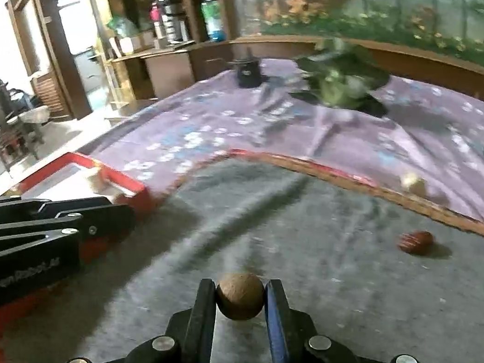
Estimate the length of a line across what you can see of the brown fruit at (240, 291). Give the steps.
True size ≈ 2.0 cm
Opposite edges: (240, 273), (240, 320)
Size in pixels = 320 - 273 = 47 px
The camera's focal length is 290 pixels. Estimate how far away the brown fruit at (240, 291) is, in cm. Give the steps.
Distance from the camera = focal length * true size / size in pixels = 290 * 2.0 / 47 = 12.3 cm
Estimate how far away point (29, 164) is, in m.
2.531
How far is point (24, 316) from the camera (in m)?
0.202
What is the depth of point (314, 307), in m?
0.187
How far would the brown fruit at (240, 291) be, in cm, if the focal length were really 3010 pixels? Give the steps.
Distance from the camera = focal length * true size / size in pixels = 3010 * 2.0 / 47 = 128.1 cm
